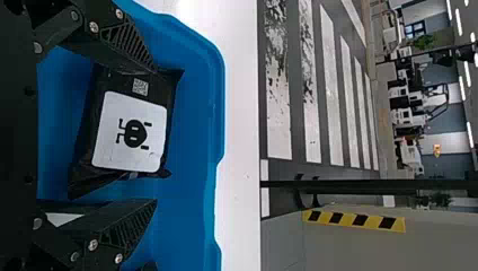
**I'm about to grab the white label at (132, 130). How wide is it? Give it in centimetres. Answer in a sentence.**
I'd say 6.0 cm.

